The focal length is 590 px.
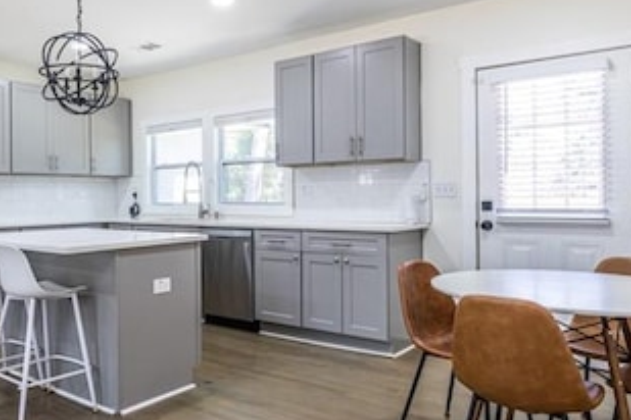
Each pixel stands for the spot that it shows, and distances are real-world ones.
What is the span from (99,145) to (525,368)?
530 cm

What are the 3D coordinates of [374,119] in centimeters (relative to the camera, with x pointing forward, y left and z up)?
(475, -43, 71)

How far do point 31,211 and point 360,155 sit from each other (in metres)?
3.52

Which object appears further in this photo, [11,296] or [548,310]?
[11,296]

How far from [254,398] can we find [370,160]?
7.16 feet

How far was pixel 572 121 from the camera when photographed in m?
4.20

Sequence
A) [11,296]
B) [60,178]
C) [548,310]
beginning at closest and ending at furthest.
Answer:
[548,310] → [11,296] → [60,178]

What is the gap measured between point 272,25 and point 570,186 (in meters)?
2.53

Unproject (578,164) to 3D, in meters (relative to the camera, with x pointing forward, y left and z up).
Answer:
(4.19, -1.66, 0.30)

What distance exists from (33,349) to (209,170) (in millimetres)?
3190

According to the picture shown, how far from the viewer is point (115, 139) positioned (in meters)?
6.44

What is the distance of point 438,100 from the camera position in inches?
186

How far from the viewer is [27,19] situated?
14.2 ft

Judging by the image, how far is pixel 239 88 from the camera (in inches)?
229

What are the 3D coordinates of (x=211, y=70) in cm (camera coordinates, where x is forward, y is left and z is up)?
(603, 110, 145)

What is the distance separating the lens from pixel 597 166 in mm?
4143

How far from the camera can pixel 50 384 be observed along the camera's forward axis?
3306 mm

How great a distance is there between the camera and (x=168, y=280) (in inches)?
129

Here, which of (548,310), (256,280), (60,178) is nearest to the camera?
(548,310)

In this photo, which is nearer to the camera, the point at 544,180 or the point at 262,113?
the point at 544,180

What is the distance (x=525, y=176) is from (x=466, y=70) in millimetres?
888

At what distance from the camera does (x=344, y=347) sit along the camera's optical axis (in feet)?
15.2

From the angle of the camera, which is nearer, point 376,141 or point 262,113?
point 376,141
